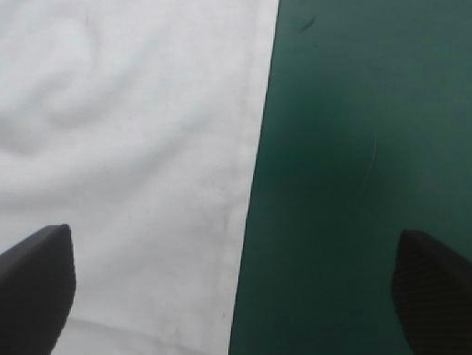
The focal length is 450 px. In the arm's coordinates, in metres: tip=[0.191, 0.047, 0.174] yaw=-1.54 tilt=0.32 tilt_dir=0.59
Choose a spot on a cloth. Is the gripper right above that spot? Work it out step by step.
Cloth: at (103, 65)
Spot straight below the gripper: (268, 189)
Gap right in the picture ≈ -0.082 m
Gap up in the picture ≈ 0.058 m
Picture right, in the arm's axes = (cos(yaw), sin(yaw)) = (cos(-1.54), sin(-1.54)) = (0.031, -1.000)
Picture up, in the arm's axes = (-sin(yaw), cos(yaw)) = (1.000, 0.031)
Move = gap right · picture right + gap up · picture up = -0.082 · (0.031, -1.000) + 0.058 · (1.000, 0.031) = (0.055, 0.084) m
Target = tip + move = (0.191, 0.047) + (0.055, 0.084) = (0.246, 0.131) m
Length of the move = √(0.055² + 0.084²) = 0.100 m
Lined up (within 0.02 m)? 0.100 ≥ 0.02, so no
